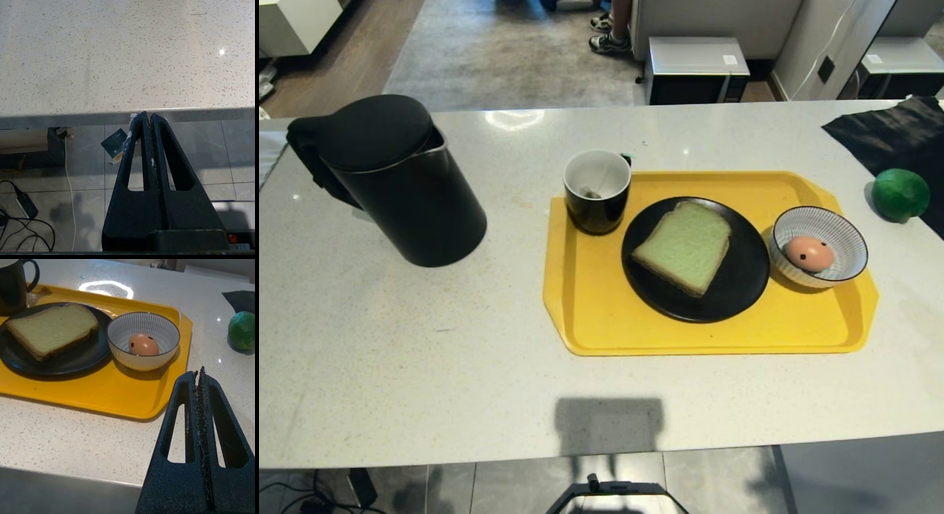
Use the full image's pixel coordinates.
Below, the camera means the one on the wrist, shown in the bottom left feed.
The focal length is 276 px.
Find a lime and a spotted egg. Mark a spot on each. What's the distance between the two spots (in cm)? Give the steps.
Lime: pixel (245, 330), depth ≈ 49.8 cm
Spotted egg: pixel (144, 344), depth ≈ 44.4 cm
Gap across the image ≈ 18.3 cm
Depth gap = 49.8 − 44.4 = 5.4 cm
Total distance = √(gap across the image² + depth gap²) = √(18.3² + 5.4²) = 19.1 cm
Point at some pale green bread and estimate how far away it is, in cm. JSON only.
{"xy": [52, 331], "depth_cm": 47.4}
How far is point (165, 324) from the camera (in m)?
0.468
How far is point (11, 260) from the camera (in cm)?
50.5
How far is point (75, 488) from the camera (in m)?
0.347
